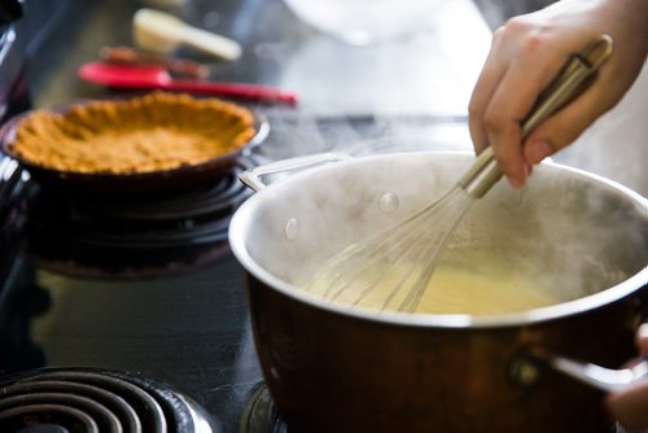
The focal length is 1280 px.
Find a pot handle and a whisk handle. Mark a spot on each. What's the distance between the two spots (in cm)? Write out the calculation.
Pot handle: at (287, 166), depth ≈ 86.1 cm
Whisk handle: at (543, 109), depth ≈ 76.5 cm
Offset across the image ≈ 15.9 cm
Depth offset = 86.1 - 76.5 = 9.6 cm
Distance = √(offset across the image² + depth offset²) = √(15.9² + 9.6²) = 18.6 cm
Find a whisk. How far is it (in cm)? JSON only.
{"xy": [434, 224], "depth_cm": 84.2}
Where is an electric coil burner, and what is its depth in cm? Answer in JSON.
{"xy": [134, 226], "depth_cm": 106.6}
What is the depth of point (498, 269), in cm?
89.4
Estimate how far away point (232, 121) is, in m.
1.19
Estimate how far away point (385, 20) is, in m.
1.49
